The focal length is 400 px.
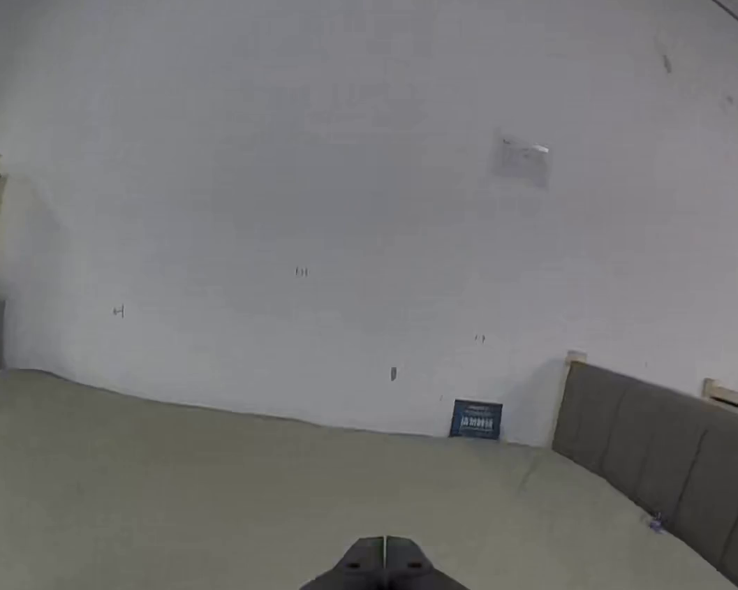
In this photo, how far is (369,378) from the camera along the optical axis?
1254 mm

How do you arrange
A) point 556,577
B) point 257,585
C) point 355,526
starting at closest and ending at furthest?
1. point 257,585
2. point 556,577
3. point 355,526

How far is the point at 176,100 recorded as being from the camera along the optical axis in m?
1.229

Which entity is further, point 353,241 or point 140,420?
point 353,241

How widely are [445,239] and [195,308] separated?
84.6 cm

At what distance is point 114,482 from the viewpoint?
58.1cm

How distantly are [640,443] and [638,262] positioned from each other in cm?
85.2

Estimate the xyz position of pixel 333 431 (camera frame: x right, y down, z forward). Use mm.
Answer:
(-108, 398, 1111)

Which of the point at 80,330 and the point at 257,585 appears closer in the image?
the point at 257,585

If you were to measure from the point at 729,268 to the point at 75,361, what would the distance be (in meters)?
2.787

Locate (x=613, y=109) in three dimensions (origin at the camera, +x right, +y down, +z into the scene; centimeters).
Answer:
(97.0, -81.0, 133.6)

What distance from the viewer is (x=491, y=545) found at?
565 millimetres

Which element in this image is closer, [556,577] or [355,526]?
[556,577]

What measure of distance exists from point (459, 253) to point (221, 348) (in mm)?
832

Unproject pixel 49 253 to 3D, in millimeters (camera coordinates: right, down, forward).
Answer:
(-1206, -218, 1202)

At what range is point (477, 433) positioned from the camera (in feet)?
4.155

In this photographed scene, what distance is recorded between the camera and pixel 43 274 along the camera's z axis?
3.932 feet

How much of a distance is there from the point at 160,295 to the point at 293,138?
0.673m

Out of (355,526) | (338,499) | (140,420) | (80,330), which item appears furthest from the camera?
(80,330)

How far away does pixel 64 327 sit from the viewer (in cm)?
119.7

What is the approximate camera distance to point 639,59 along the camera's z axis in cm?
135.8

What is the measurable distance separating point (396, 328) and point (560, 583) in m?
0.903

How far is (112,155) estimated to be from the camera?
121.7cm
